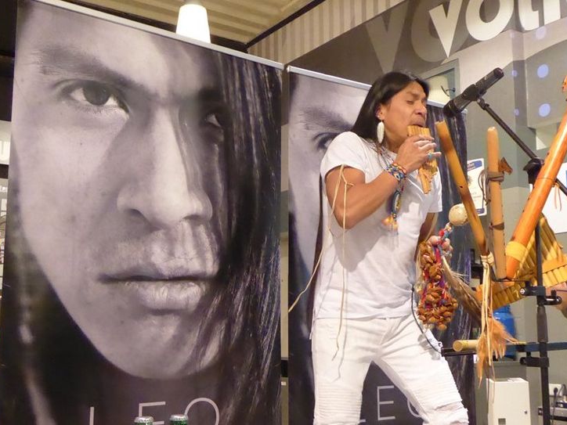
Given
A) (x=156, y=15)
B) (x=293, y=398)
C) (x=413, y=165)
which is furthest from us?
(x=156, y=15)

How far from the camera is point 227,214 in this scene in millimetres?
2400

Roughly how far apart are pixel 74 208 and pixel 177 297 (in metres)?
0.47

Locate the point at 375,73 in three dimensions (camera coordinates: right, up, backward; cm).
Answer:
(73, 111, -498)

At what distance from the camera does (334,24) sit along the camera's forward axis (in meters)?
5.52

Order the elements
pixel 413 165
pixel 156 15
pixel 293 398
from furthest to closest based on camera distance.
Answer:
pixel 156 15 > pixel 293 398 > pixel 413 165

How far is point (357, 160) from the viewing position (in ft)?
6.81

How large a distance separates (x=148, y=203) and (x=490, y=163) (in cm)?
118

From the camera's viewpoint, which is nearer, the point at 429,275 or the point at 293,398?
the point at 429,275

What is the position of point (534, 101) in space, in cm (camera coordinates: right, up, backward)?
(153, 68, -379)

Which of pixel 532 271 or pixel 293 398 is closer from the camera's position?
pixel 532 271

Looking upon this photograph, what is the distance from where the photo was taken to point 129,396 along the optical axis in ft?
6.90

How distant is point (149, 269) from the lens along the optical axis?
2195 millimetres

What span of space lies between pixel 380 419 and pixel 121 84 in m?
1.76

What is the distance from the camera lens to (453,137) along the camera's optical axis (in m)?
3.30

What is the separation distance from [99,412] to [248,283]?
2.33 ft

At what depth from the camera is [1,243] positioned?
5089 mm

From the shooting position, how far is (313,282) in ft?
8.77

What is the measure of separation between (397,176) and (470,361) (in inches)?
62.4

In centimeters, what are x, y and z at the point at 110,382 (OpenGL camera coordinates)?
(-57, -56, -207)

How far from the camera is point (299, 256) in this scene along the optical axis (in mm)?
2607

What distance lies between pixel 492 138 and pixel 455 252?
1279mm
